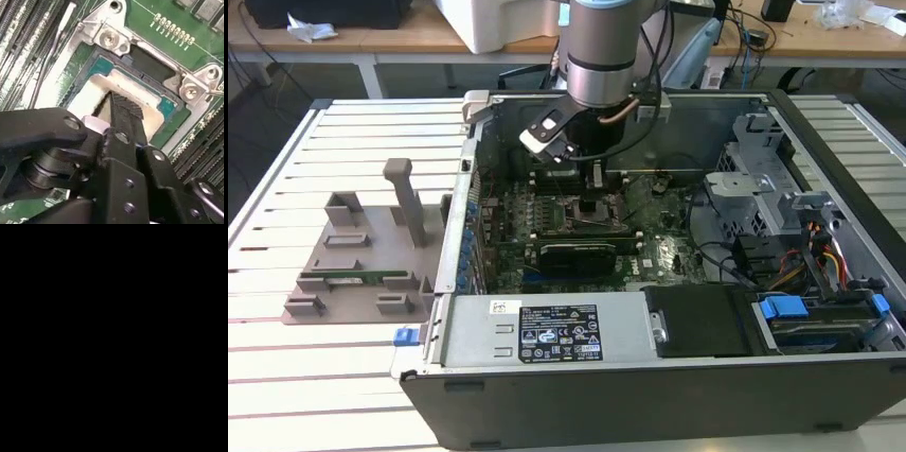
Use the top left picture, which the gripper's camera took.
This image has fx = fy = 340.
The range from the camera to the cpu located at (x=95, y=94) is 162 millimeters.
The spot at pixel (x=79, y=7) sits deeper in the scene than the spot at pixel (x=175, y=214), by 57 millimeters.
Going straight from the cpu located at (x=95, y=94) to the spot at pixel (x=210, y=151) covers 71 millimeters.
The estimated distance from the spot at pixel (x=28, y=190) to the spot at pixel (x=175, y=188) is 50 millimeters.
By my estimate, the spot at pixel (x=175, y=188) is 116 millimeters from the camera.
Seen from the camera, of the spot at pixel (x=210, y=151) and the spot at pixel (x=28, y=190) the further one is the spot at pixel (x=210, y=151).
The spot at pixel (x=192, y=68) lies at a distance from the spot at pixel (x=79, y=7) of about 61 millimeters.
